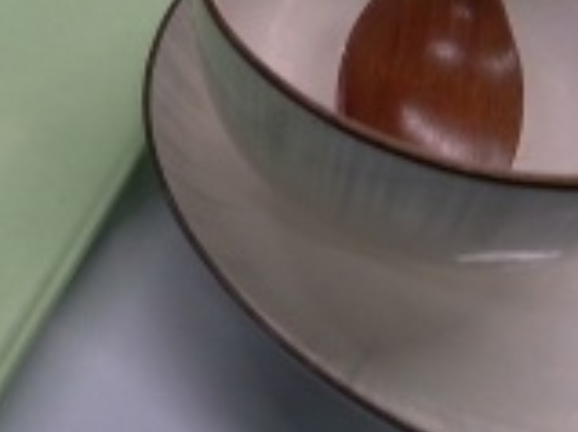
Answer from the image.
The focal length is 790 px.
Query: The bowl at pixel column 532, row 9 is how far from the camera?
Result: roughly 21.0 cm
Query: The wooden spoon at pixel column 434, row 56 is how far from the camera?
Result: roughly 18.4 cm
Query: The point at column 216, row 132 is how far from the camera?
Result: roughly 20.0 cm
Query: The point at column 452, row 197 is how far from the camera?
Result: roughly 13.6 cm
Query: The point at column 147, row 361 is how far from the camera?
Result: roughly 18.1 cm
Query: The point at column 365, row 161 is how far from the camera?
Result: roughly 13.6 cm
